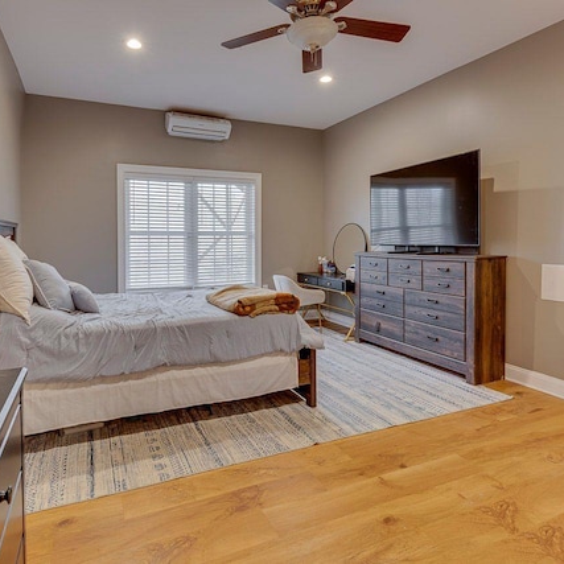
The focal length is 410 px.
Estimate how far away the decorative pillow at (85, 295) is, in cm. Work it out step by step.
Edge pixels: (66, 280), (98, 313)
Physical span ≈ 30.7 cm
Span in the image = √((98 − 66)² + (313 − 280)²) = 46 px
Depth = focal length × physical span / span in the image = 410 × 30.7 / 46 = 273.6 cm
